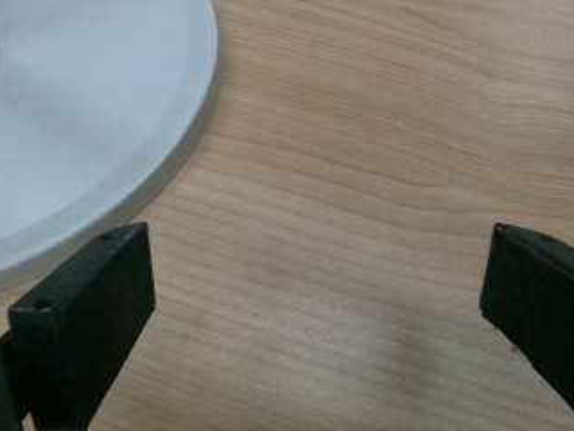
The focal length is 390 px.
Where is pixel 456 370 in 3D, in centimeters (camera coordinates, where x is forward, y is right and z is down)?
(11.7, 5.1, 4.6)

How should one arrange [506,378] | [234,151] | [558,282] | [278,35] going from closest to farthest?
[558,282], [506,378], [234,151], [278,35]

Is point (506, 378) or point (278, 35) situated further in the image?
point (278, 35)

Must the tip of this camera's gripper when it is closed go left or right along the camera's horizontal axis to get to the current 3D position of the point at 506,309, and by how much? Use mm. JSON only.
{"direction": "right", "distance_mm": 38}

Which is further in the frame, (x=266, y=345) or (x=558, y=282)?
(x=266, y=345)

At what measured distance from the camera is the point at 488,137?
0.507ft

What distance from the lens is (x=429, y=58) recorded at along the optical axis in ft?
0.57

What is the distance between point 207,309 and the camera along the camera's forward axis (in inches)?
4.90

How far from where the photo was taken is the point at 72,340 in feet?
0.21

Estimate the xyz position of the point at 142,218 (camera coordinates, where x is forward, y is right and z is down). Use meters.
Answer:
(0.139, -0.052, 0.001)

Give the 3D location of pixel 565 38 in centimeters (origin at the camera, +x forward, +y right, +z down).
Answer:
(17.9, 12.8, -8.1)

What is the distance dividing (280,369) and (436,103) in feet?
0.40

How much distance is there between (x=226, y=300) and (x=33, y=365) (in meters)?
0.07

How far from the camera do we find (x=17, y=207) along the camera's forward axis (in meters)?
0.13

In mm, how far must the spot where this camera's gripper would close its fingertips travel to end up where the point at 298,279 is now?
22

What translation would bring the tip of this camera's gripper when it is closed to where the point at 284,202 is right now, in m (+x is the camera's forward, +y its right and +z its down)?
(0.029, -0.009, -0.011)

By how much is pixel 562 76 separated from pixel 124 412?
21.1 centimetres

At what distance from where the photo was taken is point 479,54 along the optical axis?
0.17m

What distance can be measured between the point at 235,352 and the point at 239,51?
5.08 inches

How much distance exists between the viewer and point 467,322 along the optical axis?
0.403ft

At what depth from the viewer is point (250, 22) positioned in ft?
0.60

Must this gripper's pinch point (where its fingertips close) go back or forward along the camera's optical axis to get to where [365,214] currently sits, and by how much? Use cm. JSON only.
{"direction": "forward", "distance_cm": 2.7}

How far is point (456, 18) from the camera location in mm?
185

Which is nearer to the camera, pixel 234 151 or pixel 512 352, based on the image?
pixel 512 352

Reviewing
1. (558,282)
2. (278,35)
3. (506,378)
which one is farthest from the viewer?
(278,35)

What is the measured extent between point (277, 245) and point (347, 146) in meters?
0.05
